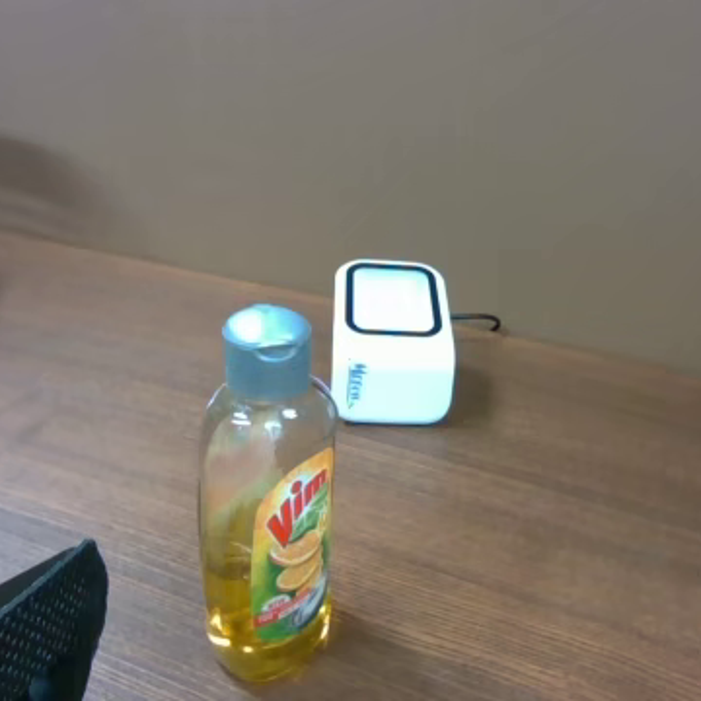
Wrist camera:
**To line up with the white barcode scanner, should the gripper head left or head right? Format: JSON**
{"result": "left"}

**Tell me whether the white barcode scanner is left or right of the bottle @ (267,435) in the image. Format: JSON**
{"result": "right"}

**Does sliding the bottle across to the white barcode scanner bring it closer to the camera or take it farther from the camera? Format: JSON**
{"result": "farther"}

